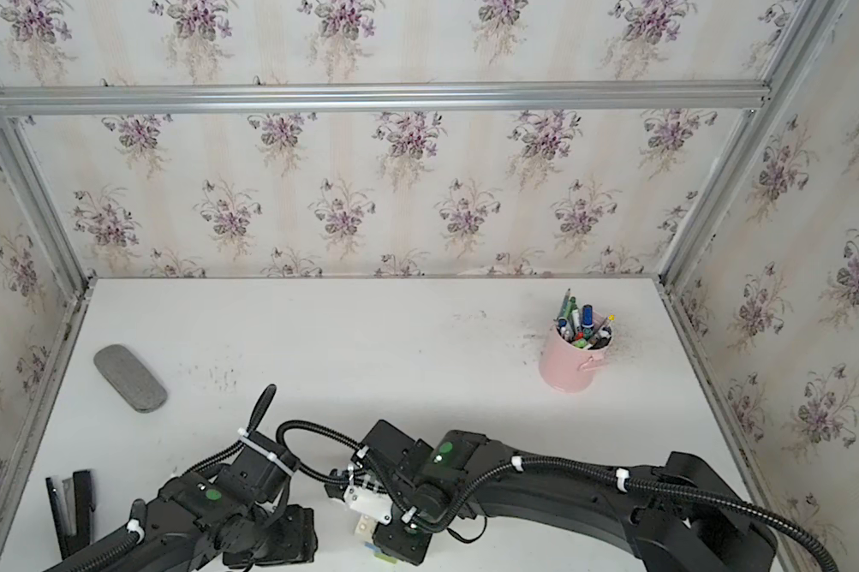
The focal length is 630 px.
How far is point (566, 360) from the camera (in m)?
0.986
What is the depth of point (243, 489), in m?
0.655
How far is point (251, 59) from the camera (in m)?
0.943
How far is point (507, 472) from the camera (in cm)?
58.0
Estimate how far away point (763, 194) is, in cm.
102.0
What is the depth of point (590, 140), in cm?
106.3
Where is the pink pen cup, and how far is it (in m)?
(571, 353), 0.983 m
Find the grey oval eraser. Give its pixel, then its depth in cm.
(116, 364), 105.0 cm
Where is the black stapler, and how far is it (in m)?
(71, 497), 0.903 m
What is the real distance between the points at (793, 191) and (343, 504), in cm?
82.4
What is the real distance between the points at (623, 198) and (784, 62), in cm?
30.3
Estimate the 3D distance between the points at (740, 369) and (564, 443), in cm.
38.0
